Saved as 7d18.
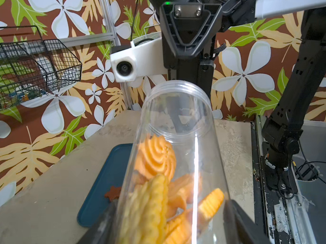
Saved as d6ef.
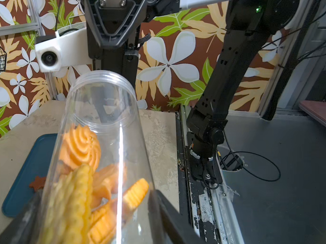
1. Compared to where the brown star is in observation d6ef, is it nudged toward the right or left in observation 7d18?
Right.
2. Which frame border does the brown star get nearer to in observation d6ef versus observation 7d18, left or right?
Left.
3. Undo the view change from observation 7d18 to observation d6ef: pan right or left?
Left.
